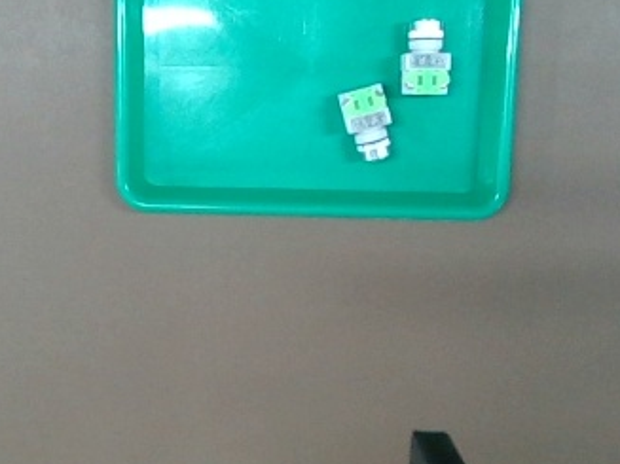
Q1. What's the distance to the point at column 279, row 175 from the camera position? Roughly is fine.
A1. 66 centimetres.

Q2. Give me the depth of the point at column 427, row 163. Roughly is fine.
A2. 66 centimetres.

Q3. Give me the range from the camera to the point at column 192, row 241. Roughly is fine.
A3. 66 centimetres.

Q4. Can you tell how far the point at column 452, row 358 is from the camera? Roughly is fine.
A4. 70 centimetres.

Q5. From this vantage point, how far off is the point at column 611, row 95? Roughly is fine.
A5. 66 centimetres.

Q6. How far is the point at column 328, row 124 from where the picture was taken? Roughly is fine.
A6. 65 centimetres.

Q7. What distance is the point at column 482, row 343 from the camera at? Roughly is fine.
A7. 70 centimetres.

